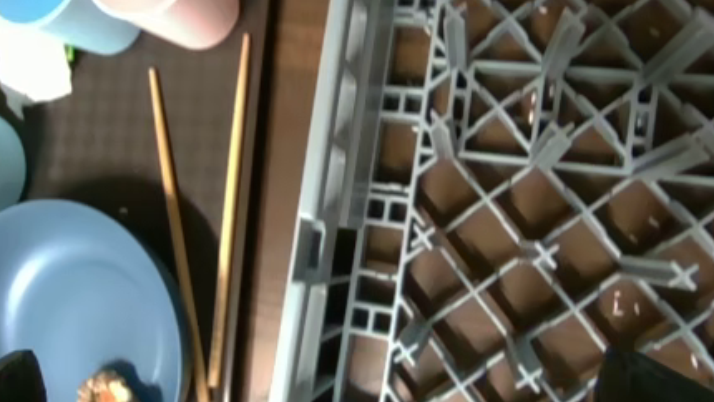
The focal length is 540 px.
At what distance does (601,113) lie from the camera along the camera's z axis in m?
0.301

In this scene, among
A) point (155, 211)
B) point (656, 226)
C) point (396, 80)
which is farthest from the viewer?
point (155, 211)

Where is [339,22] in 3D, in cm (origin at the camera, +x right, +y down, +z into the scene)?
(-0.9, -8.5, 25.7)

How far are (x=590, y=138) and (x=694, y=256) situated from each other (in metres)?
0.083

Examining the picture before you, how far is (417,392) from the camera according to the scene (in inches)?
13.12

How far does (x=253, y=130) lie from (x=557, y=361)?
235mm

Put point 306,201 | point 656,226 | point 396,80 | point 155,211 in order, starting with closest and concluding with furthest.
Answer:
1. point 306,201
2. point 656,226
3. point 396,80
4. point 155,211

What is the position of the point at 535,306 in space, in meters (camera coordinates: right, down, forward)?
(0.104, 0.061, 0.322)

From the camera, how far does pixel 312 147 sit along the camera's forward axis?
254 millimetres

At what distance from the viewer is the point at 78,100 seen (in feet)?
1.302

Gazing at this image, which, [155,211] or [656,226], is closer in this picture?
[656,226]

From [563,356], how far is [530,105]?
0.146 metres

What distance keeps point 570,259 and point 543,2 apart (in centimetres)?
15.2

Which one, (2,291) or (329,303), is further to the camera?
(2,291)

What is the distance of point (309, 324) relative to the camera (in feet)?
0.914

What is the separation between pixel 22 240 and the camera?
36.3cm

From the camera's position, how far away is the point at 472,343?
12.85 inches

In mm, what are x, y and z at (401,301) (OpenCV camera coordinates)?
(26, 59, 323)

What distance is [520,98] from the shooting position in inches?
12.77

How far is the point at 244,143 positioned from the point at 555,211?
0.658 ft

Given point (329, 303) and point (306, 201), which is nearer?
point (306, 201)

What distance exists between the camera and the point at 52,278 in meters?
0.383

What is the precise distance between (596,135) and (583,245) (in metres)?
0.063
